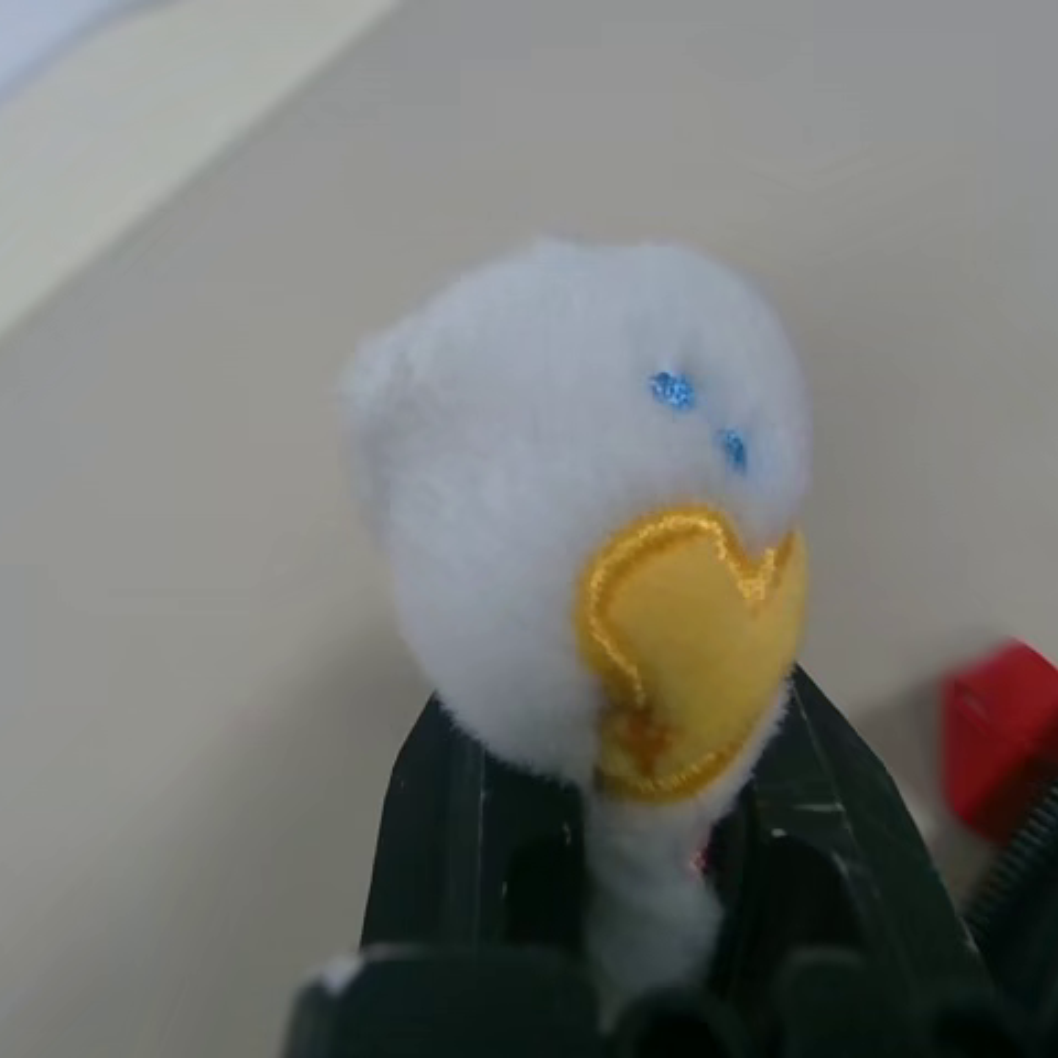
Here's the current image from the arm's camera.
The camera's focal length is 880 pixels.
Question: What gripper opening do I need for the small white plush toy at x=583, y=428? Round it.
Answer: Just about 3 centimetres.

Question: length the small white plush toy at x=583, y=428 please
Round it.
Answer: 5 centimetres.

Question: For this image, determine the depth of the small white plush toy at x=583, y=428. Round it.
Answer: 6 centimetres or so.

